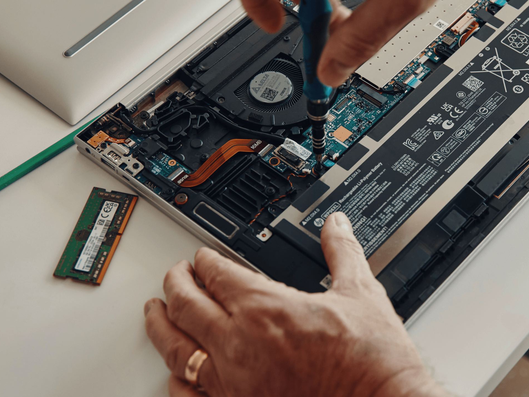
What's the overall length of the ram memory module? Roughly is fine. Use a full sentence.
Answer: The object referred to as the ram memory module is roughly 6 centimetres long.
Okay, and how long is the white sticker label at <96, 236>? Roughly is fine. Use a full sentence.
Answer: The actual length of the white sticker label at <96, 236> is close to 5 centimetres.
